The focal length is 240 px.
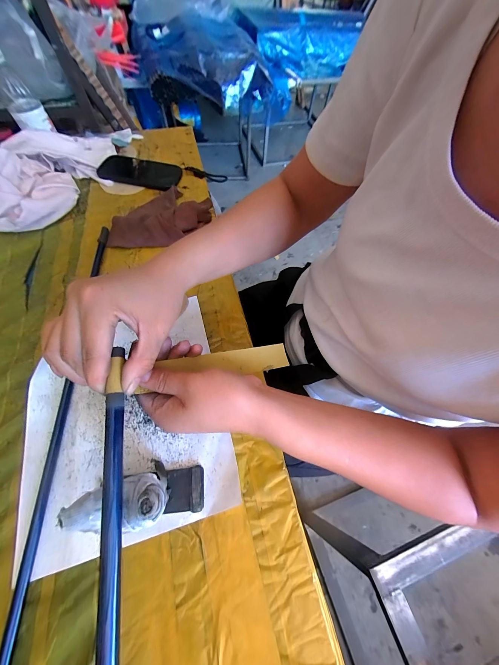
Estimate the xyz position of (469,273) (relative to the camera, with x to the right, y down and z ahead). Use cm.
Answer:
(14.0, -3.7, 15.3)

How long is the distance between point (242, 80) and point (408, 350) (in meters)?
1.378

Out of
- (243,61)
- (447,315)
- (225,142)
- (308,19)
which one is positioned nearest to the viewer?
(447,315)

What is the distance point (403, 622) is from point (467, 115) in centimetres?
64.5

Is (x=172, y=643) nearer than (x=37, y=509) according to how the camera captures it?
Yes

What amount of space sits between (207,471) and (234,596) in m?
0.106

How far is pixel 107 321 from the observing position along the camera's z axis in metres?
0.176

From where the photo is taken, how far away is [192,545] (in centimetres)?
24.0

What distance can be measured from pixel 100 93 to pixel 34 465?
94.7 cm

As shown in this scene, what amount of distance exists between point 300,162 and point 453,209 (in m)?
0.201

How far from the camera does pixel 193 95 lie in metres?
1.079

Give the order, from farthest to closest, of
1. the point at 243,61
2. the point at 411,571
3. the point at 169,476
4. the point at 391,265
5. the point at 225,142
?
the point at 225,142
the point at 243,61
the point at 411,571
the point at 169,476
the point at 391,265

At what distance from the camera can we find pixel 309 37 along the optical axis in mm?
1305

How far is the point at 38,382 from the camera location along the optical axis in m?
0.298

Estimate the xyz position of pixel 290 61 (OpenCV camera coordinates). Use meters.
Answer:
(0.226, -1.484, 1.317)

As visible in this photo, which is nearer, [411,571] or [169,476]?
[169,476]

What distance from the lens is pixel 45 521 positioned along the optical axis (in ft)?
0.795

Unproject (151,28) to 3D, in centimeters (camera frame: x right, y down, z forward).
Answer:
(-45.8, -142.6, 112.8)

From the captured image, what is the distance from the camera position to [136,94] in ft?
4.455

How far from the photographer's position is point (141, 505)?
176 mm

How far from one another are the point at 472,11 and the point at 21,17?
2.979ft

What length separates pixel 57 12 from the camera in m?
0.620

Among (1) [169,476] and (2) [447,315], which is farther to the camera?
(1) [169,476]
